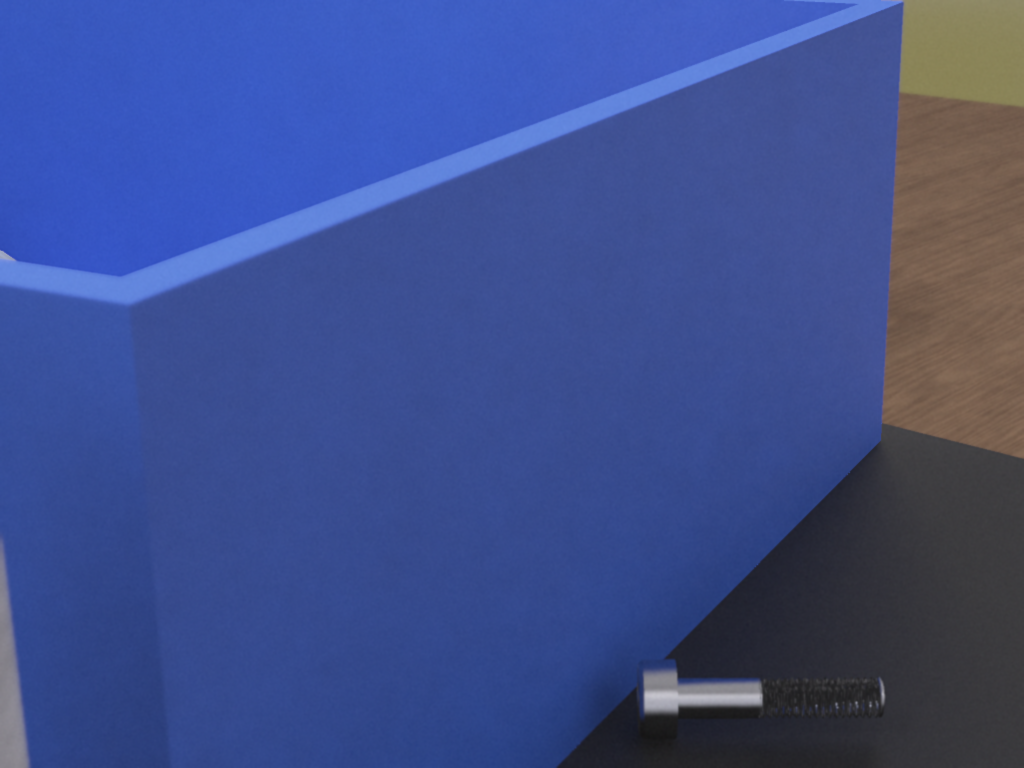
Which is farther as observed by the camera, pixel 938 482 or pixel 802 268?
pixel 938 482

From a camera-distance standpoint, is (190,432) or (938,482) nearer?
(190,432)

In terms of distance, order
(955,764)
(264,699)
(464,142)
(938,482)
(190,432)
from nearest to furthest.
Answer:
(190,432) < (264,699) < (955,764) < (938,482) < (464,142)

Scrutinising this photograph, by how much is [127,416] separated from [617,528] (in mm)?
149

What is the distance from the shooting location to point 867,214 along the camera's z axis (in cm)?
46.2

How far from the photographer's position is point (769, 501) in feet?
1.403

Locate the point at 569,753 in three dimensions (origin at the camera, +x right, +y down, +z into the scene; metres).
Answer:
(0.011, 0.071, 0.347)

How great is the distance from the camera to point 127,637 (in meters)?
0.233

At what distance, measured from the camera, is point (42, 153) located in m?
0.612

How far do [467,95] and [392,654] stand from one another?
0.272 m

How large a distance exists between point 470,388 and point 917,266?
3.348 metres

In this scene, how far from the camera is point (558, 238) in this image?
0.312 metres

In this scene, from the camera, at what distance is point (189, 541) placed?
23.3 centimetres

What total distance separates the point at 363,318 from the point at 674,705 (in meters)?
0.120

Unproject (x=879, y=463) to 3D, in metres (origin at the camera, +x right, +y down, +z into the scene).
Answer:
(0.099, 0.021, 0.486)

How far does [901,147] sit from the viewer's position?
4.595 metres

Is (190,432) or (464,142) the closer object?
(190,432)

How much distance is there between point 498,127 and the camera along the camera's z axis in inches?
20.54

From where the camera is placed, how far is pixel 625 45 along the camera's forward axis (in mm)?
494

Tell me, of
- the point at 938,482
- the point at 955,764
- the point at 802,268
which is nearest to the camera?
the point at 955,764

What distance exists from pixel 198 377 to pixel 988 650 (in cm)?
21.7

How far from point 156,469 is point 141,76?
38.0cm

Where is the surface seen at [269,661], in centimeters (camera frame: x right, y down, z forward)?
(-3.4, 3.9, 25.3)
